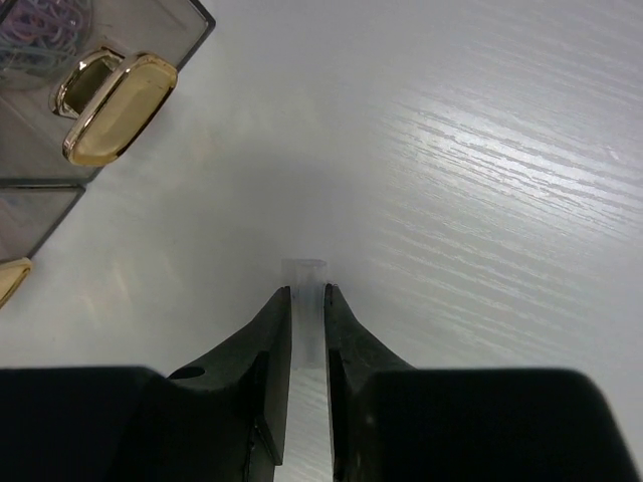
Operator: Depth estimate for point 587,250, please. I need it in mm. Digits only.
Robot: 146
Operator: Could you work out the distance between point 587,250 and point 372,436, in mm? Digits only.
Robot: 146
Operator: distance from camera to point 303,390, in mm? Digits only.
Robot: 162
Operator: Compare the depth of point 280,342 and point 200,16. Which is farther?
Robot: point 200,16
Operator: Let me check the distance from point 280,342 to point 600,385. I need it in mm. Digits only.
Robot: 134
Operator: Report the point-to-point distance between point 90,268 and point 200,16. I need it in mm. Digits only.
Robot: 105
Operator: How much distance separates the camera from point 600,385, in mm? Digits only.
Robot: 154
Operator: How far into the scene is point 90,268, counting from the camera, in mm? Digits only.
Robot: 160
